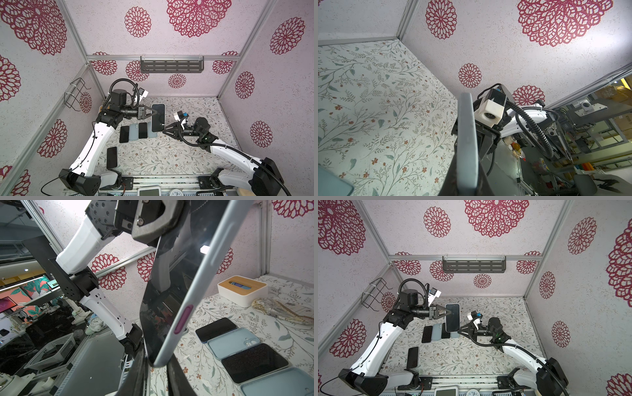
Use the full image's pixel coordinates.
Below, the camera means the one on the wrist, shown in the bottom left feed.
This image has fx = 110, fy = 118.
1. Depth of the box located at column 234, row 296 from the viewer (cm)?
Depth: 51.8cm.
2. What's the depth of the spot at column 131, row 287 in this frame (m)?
It's roughly 0.696m from the lens.
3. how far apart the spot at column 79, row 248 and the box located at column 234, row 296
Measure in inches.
24.4in or so.
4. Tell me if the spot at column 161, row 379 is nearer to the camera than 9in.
No
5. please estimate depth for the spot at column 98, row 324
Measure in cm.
Depth: 83.9cm.
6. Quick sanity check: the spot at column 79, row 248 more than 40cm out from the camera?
No
